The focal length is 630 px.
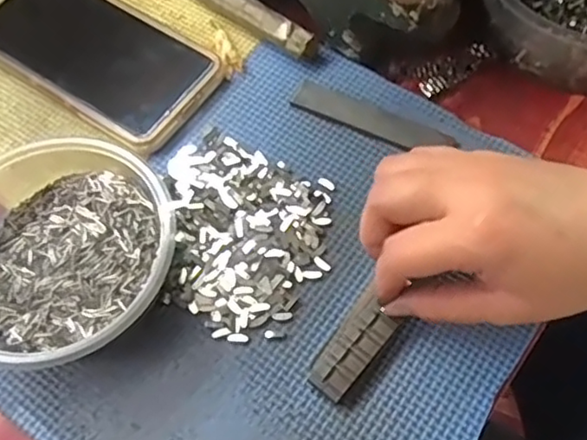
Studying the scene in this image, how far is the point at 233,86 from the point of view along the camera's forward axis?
0.395 meters

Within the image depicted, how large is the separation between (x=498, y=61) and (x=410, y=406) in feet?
0.735

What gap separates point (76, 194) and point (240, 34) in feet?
0.497

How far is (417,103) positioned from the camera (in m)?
0.377

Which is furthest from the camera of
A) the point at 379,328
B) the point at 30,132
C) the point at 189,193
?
the point at 30,132

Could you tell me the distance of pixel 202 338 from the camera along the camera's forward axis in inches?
12.55

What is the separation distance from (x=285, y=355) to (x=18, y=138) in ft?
0.694

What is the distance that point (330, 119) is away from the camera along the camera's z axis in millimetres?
373

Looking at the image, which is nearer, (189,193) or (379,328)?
(379,328)

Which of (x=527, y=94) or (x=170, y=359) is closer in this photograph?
(x=170, y=359)

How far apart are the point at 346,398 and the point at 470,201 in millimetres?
115

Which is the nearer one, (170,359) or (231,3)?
(170,359)

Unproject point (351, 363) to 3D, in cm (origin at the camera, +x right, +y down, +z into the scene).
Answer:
(2.8, 6.9, 29.6)

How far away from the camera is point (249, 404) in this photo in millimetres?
302

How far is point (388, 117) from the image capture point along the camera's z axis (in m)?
0.371

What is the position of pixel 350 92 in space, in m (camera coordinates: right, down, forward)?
(0.035, -0.077, 0.385)

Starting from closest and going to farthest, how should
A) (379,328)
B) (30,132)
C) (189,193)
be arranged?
1. (379,328)
2. (189,193)
3. (30,132)

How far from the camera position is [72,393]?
31.6 cm

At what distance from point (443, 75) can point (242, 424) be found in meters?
0.240

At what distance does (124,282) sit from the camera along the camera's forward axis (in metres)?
0.311

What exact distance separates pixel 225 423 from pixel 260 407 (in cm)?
1.8

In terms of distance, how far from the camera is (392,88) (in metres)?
0.384

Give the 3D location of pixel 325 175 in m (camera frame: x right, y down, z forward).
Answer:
(0.018, -0.025, 0.358)
